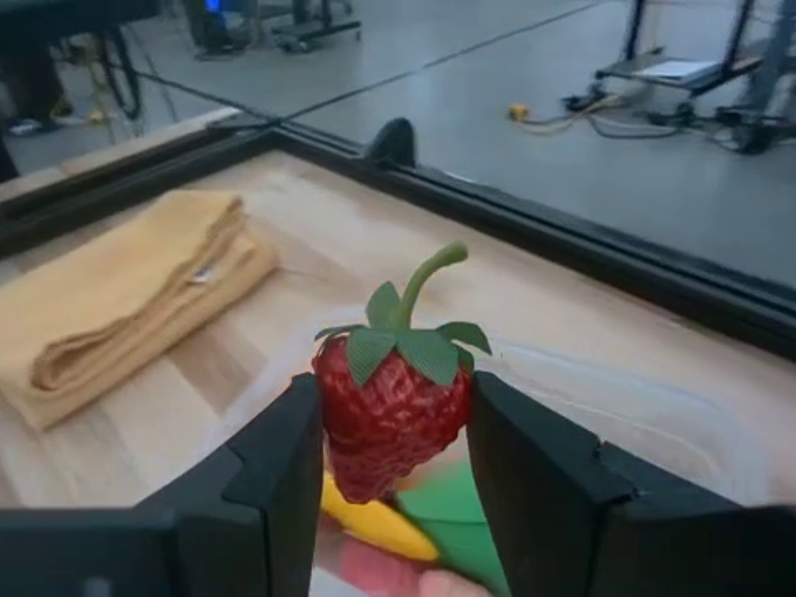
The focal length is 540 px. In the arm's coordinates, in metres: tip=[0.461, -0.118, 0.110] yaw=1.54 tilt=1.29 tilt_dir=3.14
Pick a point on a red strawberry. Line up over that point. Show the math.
Red strawberry: pixel (390, 403)
Going straight down, the gripper lands at: (394, 393)
Gap right in the image ≈ -0.002 m
Gap up in the image ≈ -0.010 m
Image right, in the arm's axes = (cos(yaw), sin(yaw)) = (cos(1.54), sin(1.54)) = (0.031, 1.000)
Image up, in the arm's axes = (-sin(yaw), cos(yaw)) = (-1.000, 0.031)
Move = gap right * image right + gap up * image up = -0.002 * (0.031, 1.000) + (-0.010) * (-1.000, 0.031) = (0.010, -0.002) m
New position = tip + move = (0.461, -0.118) + (0.010, -0.002) = (0.471, -0.120) m
Distance to move = sqrt(0.010^2 + (-0.002)^2) = 0.010 m
Lined up to begin with (within 0.02 m)? 0.010 < 0.02, so yes
